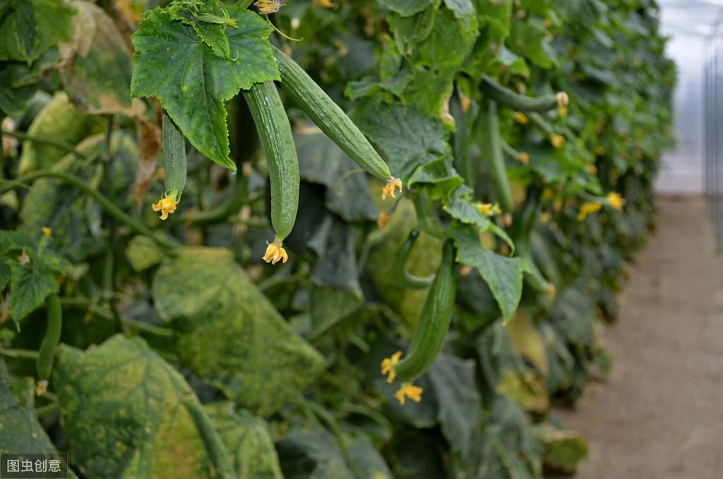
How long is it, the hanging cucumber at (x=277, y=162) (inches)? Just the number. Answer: 5.3
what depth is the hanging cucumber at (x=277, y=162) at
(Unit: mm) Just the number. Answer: 950
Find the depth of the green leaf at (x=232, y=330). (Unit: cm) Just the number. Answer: 143.5
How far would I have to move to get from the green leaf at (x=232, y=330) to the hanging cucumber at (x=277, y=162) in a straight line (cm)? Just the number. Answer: 51.8
